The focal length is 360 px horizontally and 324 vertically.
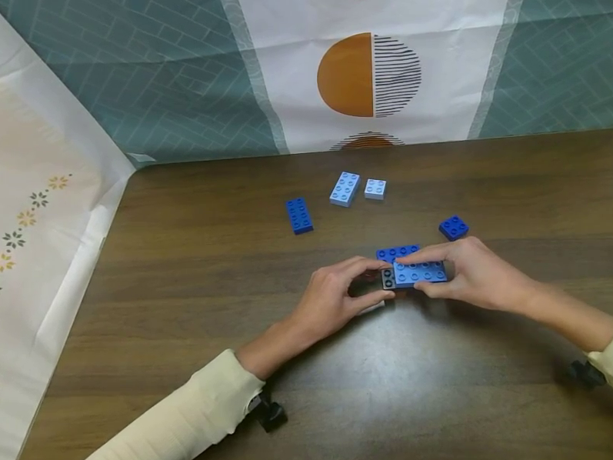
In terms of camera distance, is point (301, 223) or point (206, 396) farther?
point (301, 223)

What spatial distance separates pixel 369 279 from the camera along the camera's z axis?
51.6 cm

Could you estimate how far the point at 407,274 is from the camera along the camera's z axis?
44.7cm

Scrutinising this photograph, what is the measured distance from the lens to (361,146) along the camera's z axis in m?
0.671

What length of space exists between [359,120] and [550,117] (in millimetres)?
332

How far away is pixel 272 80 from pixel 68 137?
1.071 ft

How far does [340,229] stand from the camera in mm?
592

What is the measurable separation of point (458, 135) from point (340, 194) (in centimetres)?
24.7

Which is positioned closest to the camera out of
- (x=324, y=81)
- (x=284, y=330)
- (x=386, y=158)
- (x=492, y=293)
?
(x=492, y=293)

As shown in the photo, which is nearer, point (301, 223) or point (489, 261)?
point (489, 261)

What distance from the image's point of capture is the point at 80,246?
0.650m

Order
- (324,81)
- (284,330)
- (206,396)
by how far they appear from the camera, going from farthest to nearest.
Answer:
(324,81), (284,330), (206,396)

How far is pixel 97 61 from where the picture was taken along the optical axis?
506 mm

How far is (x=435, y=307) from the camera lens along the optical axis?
0.501m

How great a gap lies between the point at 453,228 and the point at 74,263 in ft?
1.976

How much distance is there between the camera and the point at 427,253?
414 mm

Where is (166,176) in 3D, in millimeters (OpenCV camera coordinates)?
(-268, -116, 732)

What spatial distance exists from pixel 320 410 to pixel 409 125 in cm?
49.4

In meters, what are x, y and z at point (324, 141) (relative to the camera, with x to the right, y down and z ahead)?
(0.035, -0.179, 0.654)

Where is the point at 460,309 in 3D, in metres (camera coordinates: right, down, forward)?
(0.216, 0.124, 0.493)

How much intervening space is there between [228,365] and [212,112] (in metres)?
0.422

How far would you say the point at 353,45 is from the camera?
475 millimetres
